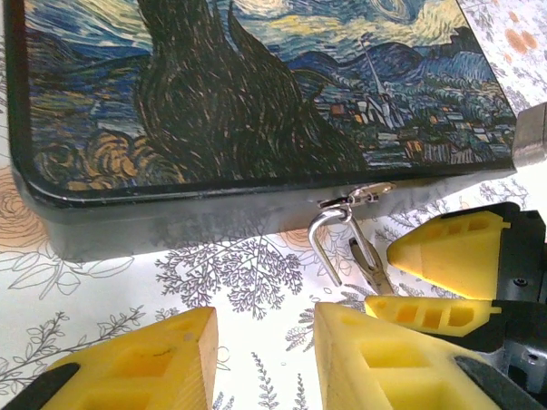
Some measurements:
the starry-night box at column 239, row 84 separation from fingertips ... 8 cm
